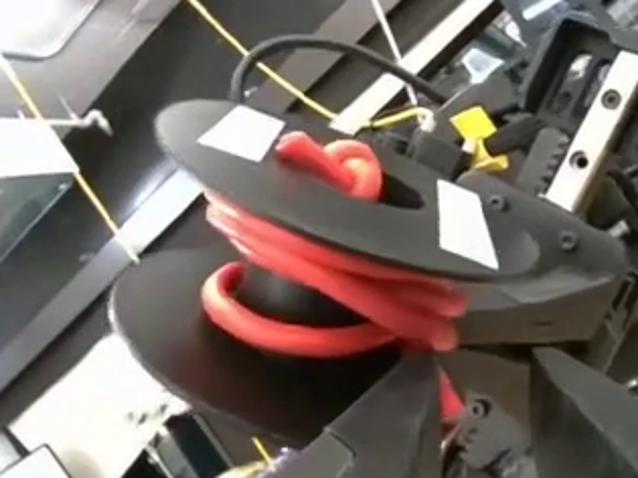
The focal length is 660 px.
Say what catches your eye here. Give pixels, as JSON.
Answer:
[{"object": "red cord", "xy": [418, 306]}]

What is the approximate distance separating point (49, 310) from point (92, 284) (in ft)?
1.157

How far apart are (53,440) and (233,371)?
459.5 centimetres

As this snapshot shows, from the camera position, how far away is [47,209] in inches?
163.43

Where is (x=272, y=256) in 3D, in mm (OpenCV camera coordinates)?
(-7, 3, 107)

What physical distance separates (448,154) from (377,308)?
0.161 meters

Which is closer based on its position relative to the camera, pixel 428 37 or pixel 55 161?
pixel 428 37

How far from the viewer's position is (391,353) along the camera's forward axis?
12.0 centimetres

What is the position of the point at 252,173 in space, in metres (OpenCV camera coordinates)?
(-0.010, -0.011, 0.109)

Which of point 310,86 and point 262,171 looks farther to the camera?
point 310,86

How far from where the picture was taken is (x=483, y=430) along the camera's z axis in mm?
196

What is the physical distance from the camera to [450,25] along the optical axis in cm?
308.1

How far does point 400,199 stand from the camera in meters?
0.128

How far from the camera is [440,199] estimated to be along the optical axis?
0.130 m

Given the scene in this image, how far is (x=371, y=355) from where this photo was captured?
0.120m

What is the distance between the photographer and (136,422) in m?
4.016

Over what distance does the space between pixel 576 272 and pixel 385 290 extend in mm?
93

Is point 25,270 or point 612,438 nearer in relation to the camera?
point 612,438
